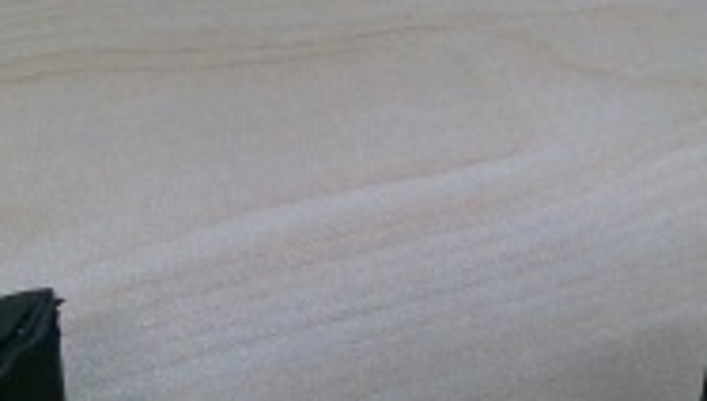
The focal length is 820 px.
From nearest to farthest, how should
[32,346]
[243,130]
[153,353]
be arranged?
[32,346] → [153,353] → [243,130]

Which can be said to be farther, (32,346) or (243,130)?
(243,130)

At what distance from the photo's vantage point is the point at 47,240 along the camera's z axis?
0.386 feet

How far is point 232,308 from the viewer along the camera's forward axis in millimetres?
113

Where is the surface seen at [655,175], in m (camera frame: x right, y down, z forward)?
(0.046, -0.003, 0.128)

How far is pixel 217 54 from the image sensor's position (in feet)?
0.46

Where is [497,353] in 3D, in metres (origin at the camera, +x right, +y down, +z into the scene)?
(0.019, 0.021, 0.111)

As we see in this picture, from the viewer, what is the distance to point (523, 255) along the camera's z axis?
119 millimetres

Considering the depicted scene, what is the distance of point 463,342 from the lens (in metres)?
0.11

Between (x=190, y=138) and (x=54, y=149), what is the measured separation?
21mm

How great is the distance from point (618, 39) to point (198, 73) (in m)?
0.07

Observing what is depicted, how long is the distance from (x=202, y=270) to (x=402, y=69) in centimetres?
4.8

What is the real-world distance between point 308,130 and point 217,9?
31 millimetres

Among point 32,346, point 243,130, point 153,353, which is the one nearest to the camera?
point 32,346

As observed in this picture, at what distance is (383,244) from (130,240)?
0.04m

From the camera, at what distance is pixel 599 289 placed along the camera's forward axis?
117 millimetres

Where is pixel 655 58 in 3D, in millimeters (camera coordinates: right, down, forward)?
(50, -23, 142)

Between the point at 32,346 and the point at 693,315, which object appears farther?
the point at 693,315

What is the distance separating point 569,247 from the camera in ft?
0.40

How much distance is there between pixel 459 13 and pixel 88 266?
2.98 inches

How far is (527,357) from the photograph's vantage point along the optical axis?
0.11 metres

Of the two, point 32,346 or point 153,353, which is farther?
point 153,353

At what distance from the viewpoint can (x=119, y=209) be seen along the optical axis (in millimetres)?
121
